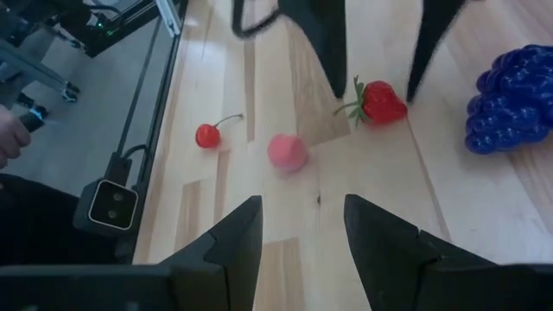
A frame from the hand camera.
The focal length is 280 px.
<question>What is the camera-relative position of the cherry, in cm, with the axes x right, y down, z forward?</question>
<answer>(-6.9, -2.3, 28.3)</answer>
